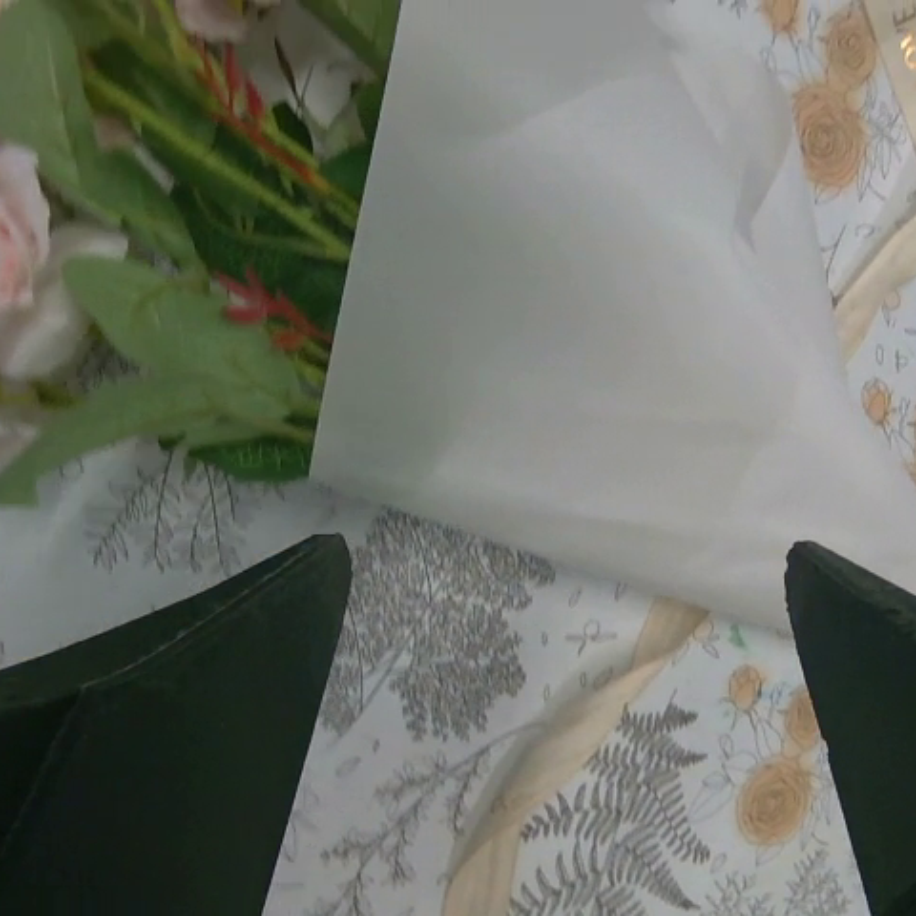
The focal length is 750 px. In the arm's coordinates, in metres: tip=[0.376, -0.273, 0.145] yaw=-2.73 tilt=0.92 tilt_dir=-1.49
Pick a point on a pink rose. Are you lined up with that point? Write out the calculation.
Pink rose: at (10, 205)
Where the gripper would land if it went straight down: (479, 523)
Error right in the image ~ -0.104 m
Error up in the image ~ 0.070 m
Image right, in the arm's axes = (cos(yaw), sin(yaw)) = (cos(-2.73), sin(-2.73)) = (-0.916, -0.400)
Image up, in the arm's axes = (-sin(yaw), cos(yaw)) = (0.400, -0.916)
Move = error right * image right + error up * image up = -0.104 * (-0.916, -0.400) + 0.070 * (0.400, -0.916) = (0.123, -0.023) m
New position = tip + move = (0.376, -0.273) + (0.123, -0.023) = (0.499, -0.296) m
Length of the move = sqrt(0.123**2 + (-0.023)**2) = 0.125 m
Lined up (within 0.02 m)? 0.125 >= 0.02, so no
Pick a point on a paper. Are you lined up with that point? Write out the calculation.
Paper: at (588, 373)
Where the gripper would land if it went straight down: (479, 523)
Error right in the image ~ 0.022 m
Error up in the image ~ 0.040 m
Image right, in the arm's axes = (cos(yaw), sin(yaw)) = (cos(-2.73), sin(-2.73)) = (-0.916, -0.400)
Image up, in the arm's axes = (-sin(yaw), cos(yaw)) = (0.400, -0.916)
Move = error right * image right + error up * image up = 0.022 * (-0.916, -0.400) + 0.040 * (0.400, -0.916) = (-0.004, -0.045) m
New position = tip + move = (0.376, -0.273) + (-0.004, -0.045) = (0.372, -0.318) m
Length of the move = sqrt((-0.004)**2 + (-0.045)**2) = 0.045 m
Lined up (within 0.02 m)? 0.045 >= 0.02, so no
